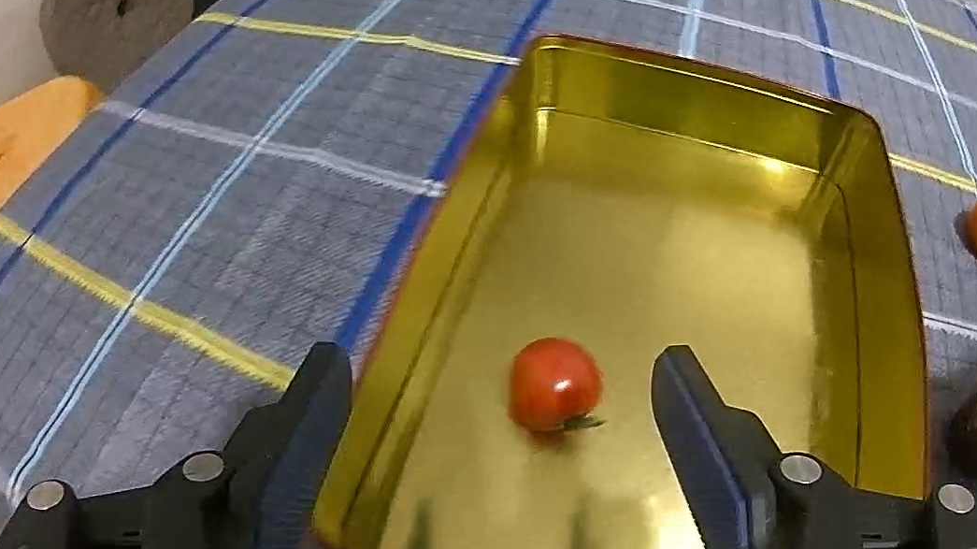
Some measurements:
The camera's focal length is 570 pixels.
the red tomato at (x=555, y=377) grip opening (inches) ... 1.2
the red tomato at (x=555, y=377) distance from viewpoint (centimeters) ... 17.8
